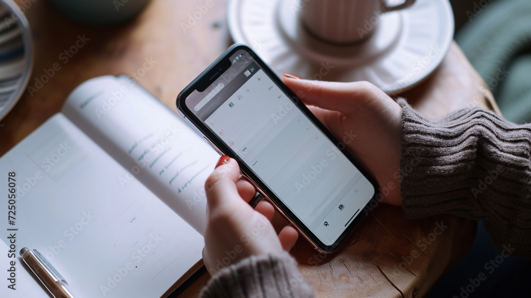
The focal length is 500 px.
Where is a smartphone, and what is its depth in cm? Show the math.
Pixel: (279, 146)
Edge pixels: (205, 69), (355, 224)
Span in the image = √((355 − 205)² + (224 − 69)²) = 216 px
True span ≈ 15.3 cm
Distance = focal length × true span / span in the image = 500 × 15.3 / 216 = 35.4 cm
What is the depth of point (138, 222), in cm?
34.5
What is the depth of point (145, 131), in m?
0.373
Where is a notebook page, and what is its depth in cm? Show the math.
Pixel: (146, 141)
Edge pixels: (83, 83), (205, 197)
Span in the image = √((205 − 83)² + (197 − 83)²) = 167 px
True span ≈ 12.5 cm
Distance = focal length × true span / span in the image = 500 × 12.5 / 167 = 37.4 cm
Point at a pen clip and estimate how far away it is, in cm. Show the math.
Pixel: (49, 266)
Edge pixels: (32, 249), (67, 284)
Span in the image = √((67 − 32)² + (284 − 249)²) = 49 px
True span ≈ 3.2 cm
Distance = focal length × true span / span in the image = 500 × 3.2 / 49 = 32.7 cm
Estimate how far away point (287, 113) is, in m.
0.362
